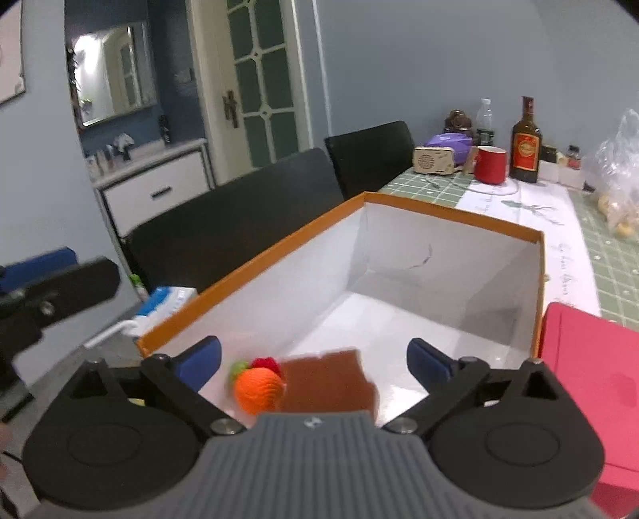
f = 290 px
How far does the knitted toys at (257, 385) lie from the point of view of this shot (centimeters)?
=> Close to 22.2cm.
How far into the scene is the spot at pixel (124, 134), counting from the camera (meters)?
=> That's 1.578m.
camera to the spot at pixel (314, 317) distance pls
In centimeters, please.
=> The depth is 33.2cm.
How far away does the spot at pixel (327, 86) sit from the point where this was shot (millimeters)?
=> It's 1094mm away.
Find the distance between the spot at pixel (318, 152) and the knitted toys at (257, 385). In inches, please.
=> 18.4in
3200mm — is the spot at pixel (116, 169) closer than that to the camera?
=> Yes.
